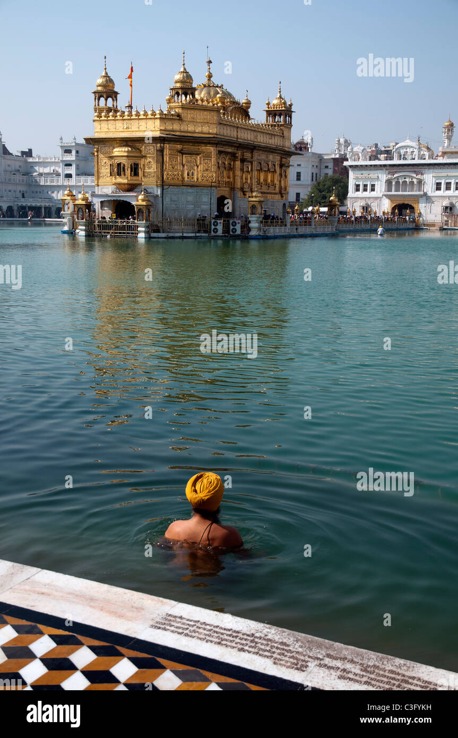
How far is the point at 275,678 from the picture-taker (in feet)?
11.4

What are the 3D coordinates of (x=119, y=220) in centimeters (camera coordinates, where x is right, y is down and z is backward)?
(-721, -978, -4766)

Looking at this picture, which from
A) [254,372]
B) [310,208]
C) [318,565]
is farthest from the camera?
[310,208]

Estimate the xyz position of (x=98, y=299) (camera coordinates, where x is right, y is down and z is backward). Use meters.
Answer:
(-3.28, -1.75, -18.22)

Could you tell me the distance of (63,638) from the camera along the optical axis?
3.80 metres

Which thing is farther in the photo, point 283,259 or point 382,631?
point 283,259

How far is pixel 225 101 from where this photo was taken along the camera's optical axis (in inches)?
2243

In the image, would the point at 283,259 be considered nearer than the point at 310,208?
Yes

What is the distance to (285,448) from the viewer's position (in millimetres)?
7520

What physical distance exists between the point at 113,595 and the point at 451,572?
7.94ft

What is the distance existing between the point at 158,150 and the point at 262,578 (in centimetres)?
4781

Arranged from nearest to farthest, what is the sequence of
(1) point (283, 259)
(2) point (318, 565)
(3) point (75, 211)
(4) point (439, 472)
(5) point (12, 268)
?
(2) point (318, 565) < (4) point (439, 472) < (5) point (12, 268) < (1) point (283, 259) < (3) point (75, 211)

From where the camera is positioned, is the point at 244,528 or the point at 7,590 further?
the point at 244,528

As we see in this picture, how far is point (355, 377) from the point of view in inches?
411

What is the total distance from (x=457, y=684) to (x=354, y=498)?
113 inches

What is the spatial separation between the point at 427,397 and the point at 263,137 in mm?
53949

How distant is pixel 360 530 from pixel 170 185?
46.7 meters

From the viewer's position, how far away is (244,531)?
568 centimetres

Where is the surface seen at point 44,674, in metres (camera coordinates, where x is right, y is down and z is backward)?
(-0.89, 1.48, -3.52)

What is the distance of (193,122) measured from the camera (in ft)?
164

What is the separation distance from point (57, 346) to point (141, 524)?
7327mm

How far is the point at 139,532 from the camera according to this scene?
5.66 metres

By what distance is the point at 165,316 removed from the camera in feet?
51.4
